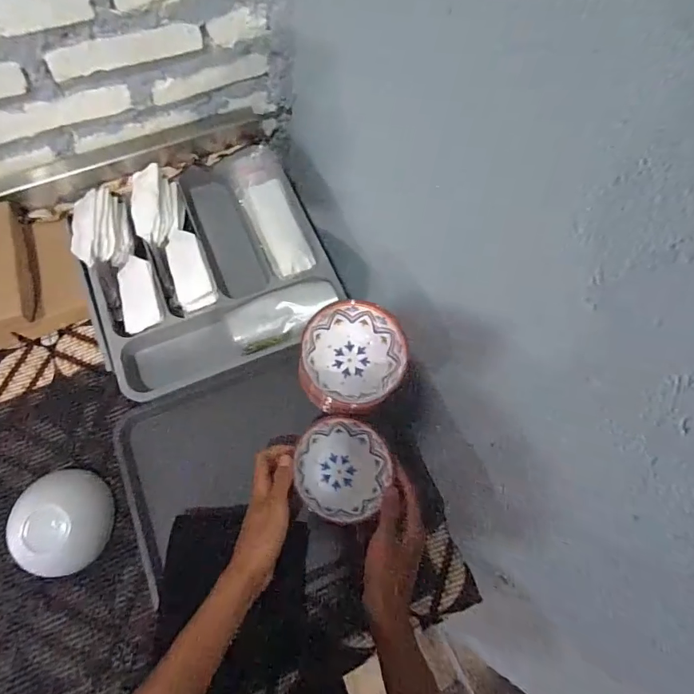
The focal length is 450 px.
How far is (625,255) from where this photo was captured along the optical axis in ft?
1.007

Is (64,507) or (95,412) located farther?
(95,412)

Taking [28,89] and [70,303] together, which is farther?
[70,303]

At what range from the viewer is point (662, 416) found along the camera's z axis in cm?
33.4

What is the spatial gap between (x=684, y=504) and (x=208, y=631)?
0.395m

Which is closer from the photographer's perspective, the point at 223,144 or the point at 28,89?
the point at 28,89

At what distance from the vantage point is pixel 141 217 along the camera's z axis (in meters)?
0.615

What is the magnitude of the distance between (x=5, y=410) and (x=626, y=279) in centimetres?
71.7

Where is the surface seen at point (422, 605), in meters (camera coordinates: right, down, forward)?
(0.083, 0.305, 0.565)

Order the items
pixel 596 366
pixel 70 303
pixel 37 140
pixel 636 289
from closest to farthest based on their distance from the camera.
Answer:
pixel 636 289 < pixel 596 366 < pixel 37 140 < pixel 70 303

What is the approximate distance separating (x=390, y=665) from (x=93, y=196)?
685 mm

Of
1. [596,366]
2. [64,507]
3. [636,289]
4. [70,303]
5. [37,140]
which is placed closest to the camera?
[636,289]

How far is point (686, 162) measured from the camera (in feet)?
0.834

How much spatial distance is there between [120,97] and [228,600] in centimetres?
62.8

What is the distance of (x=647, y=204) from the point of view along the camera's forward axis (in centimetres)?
28.2

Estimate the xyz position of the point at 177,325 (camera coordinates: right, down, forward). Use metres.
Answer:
(-0.241, -0.031, 0.597)

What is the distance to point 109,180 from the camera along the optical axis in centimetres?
63.8

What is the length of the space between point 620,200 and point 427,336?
32.9 centimetres

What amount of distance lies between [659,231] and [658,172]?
33 millimetres

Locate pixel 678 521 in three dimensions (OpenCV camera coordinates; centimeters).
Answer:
(23.5, 12.5, 36.9)

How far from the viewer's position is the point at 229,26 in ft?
1.792

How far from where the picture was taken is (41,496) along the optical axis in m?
0.479

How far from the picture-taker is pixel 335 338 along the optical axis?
1.815 ft
